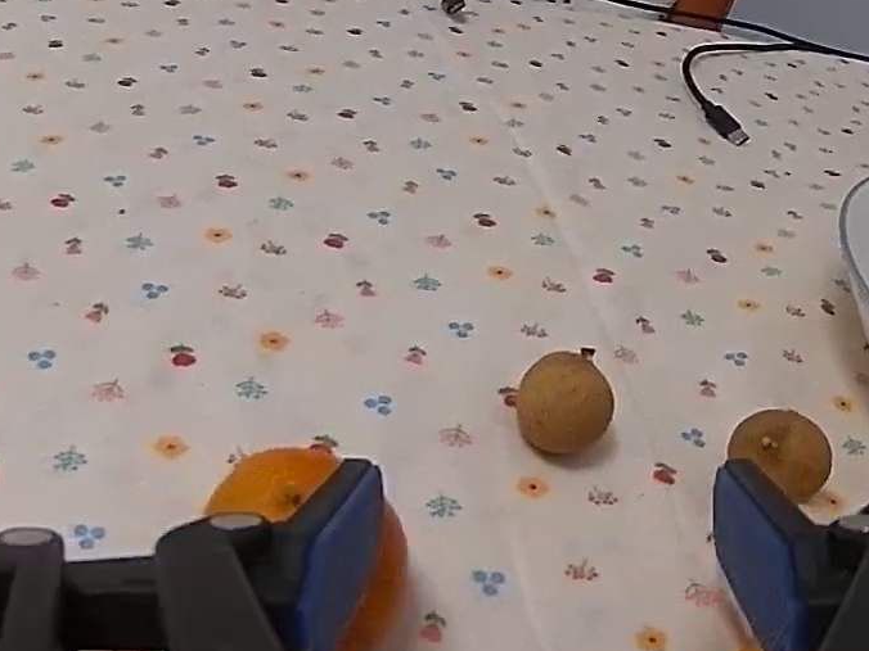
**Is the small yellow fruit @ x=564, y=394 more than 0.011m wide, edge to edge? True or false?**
True

